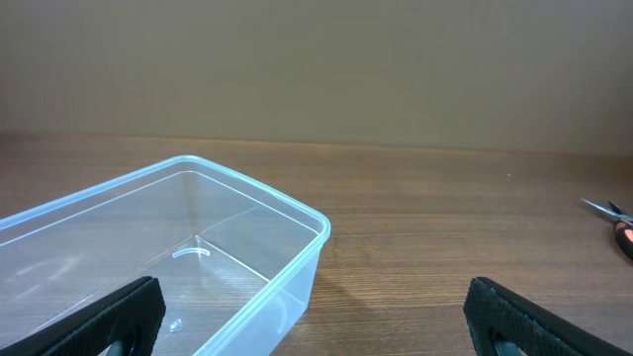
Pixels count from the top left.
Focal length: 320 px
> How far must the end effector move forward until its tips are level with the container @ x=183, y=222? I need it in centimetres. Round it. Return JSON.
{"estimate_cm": 22}
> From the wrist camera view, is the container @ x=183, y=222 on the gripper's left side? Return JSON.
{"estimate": true}
